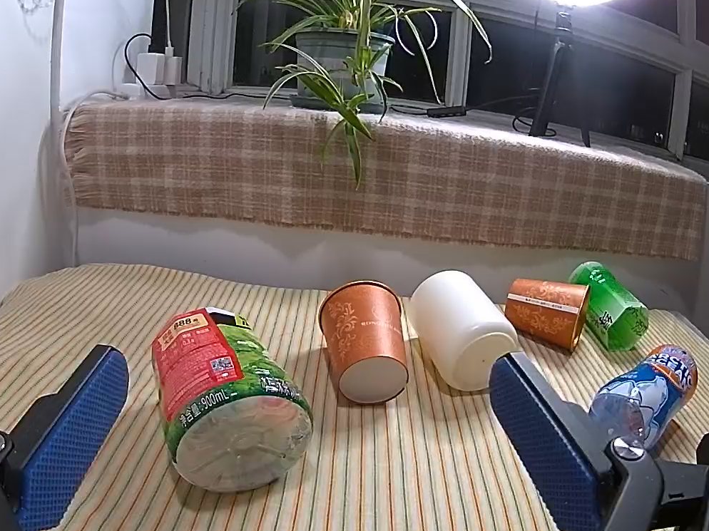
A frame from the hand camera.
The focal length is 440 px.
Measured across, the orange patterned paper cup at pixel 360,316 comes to 0.06 m.
